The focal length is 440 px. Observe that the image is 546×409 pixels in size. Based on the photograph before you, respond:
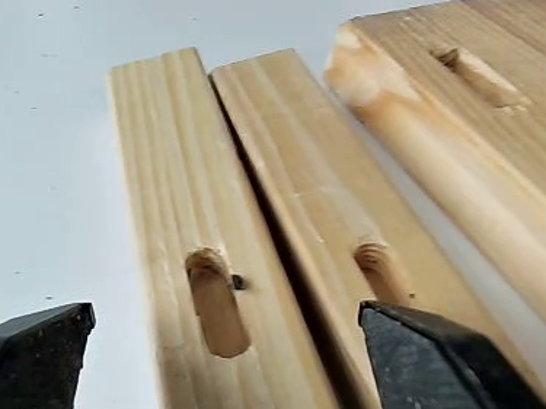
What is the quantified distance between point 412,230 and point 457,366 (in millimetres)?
60

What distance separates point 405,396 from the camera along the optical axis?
76 millimetres

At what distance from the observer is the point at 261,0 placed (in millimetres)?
248

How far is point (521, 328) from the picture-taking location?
128 mm

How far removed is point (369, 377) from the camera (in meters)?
0.093

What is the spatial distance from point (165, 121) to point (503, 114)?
10.7 centimetres

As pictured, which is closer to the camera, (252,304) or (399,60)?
(252,304)

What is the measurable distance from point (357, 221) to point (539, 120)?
0.246ft

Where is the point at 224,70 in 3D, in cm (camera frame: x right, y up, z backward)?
(-1.8, 4.7, -16.9)

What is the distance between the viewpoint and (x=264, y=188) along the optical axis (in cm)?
13.3

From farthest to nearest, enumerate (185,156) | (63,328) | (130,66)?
(130,66)
(185,156)
(63,328)

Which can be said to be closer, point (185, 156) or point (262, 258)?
point (262, 258)

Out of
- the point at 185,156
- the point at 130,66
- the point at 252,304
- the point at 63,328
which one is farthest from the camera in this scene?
the point at 130,66

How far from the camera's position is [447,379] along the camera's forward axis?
6.4 cm

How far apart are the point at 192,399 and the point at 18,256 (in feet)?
0.244

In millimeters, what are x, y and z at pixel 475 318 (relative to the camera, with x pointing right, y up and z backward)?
(46, -26, -105)

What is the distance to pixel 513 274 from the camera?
0.138 meters

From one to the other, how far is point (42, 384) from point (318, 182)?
0.296ft

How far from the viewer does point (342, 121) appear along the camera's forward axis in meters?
0.151

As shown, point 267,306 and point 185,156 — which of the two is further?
point 185,156

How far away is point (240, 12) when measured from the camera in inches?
9.36

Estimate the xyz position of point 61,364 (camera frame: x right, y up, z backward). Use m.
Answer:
(-0.039, -0.030, -0.075)
